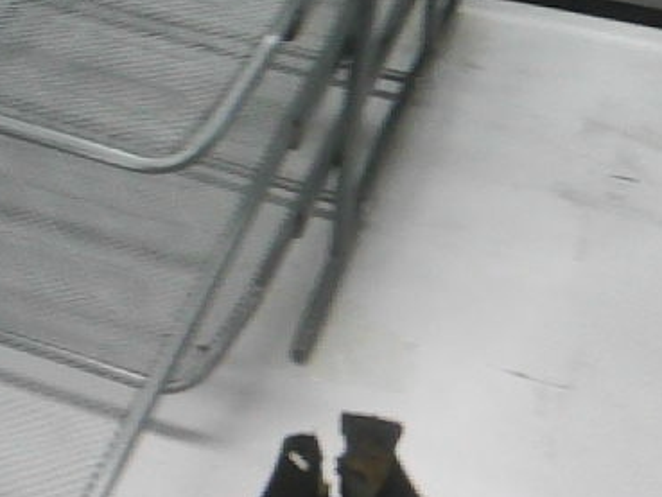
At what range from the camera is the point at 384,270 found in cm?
46.4

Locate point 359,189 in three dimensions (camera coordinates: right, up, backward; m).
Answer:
(0.015, 0.032, -0.471)

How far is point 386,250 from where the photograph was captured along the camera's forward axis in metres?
0.472

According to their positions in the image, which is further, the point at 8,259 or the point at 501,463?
the point at 8,259

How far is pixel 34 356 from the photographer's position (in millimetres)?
430

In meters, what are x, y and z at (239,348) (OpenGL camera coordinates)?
(-0.045, -0.050, -0.435)

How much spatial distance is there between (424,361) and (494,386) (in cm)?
3.5

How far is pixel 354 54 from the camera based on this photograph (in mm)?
373

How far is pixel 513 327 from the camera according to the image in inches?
17.48

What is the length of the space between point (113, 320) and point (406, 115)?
21.3cm

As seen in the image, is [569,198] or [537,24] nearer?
[569,198]

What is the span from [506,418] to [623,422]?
54mm

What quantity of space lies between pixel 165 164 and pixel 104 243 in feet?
0.605

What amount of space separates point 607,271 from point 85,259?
0.273 meters

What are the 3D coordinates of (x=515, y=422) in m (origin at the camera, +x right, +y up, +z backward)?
(0.086, -0.081, -0.413)

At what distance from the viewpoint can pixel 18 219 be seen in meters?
0.473

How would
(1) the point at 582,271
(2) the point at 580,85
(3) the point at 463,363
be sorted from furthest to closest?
(2) the point at 580,85, (1) the point at 582,271, (3) the point at 463,363

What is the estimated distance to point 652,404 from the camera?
419 mm

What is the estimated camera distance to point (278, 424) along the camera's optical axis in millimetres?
411

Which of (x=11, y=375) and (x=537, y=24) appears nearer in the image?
(x=11, y=375)

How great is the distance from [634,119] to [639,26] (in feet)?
0.282

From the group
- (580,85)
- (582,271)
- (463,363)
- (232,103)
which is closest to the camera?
(232,103)

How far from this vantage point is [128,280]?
45.2 cm
